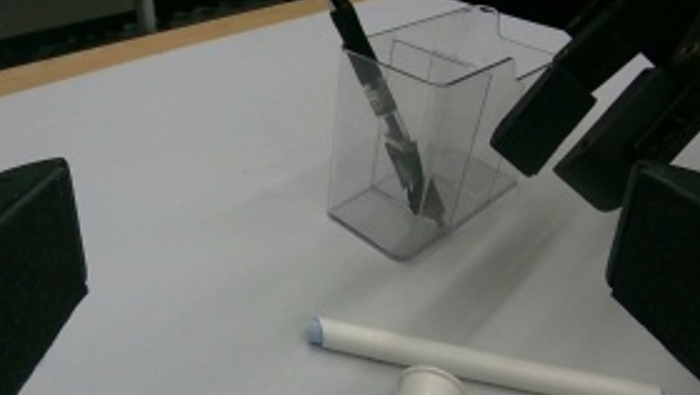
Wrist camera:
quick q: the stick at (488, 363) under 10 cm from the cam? No
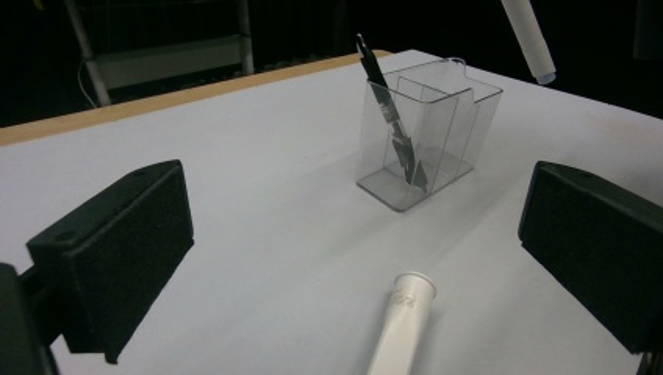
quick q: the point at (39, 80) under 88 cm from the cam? No
